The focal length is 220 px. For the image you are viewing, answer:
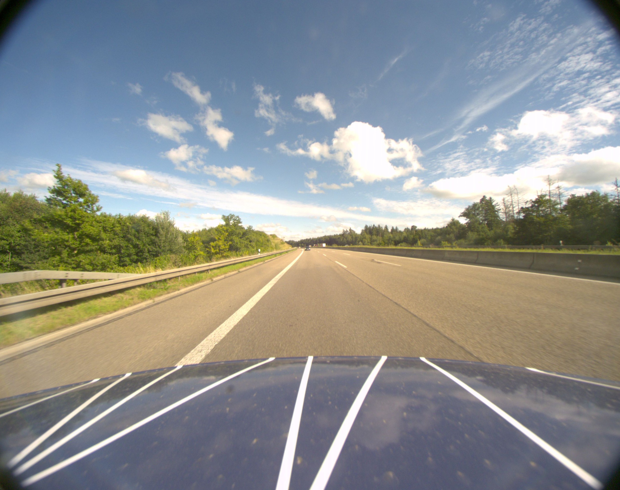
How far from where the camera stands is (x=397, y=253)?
27.1 meters

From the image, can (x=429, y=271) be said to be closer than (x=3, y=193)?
Yes

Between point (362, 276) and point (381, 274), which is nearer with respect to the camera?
point (362, 276)

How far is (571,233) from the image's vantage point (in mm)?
57656

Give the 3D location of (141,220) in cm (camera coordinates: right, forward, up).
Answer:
(-2841, 3635, 449)

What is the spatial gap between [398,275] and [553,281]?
535 centimetres

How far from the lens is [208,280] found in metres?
10.6

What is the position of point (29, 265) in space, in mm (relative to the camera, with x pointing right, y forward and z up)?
(-29454, 22762, -1857)

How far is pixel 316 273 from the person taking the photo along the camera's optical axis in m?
12.3

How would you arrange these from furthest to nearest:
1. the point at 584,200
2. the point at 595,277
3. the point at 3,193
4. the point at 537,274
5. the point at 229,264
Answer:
the point at 584,200 → the point at 3,193 → the point at 229,264 → the point at 537,274 → the point at 595,277

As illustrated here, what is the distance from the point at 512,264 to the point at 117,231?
71.2 feet

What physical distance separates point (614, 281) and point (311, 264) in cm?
1523

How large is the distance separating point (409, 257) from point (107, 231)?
23207mm

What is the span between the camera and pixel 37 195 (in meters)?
36.4

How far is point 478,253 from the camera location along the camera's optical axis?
557 inches

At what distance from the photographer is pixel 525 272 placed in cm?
1015

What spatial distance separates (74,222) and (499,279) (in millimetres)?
19473

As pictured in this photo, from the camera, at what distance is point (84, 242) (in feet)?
35.7

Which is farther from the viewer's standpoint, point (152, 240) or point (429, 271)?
point (152, 240)

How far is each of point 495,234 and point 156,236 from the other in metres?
96.1

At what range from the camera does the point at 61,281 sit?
4.90m

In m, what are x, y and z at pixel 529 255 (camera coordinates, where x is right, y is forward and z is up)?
(10.85, 10.83, -0.39)

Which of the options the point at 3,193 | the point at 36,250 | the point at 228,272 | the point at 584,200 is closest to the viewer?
the point at 228,272
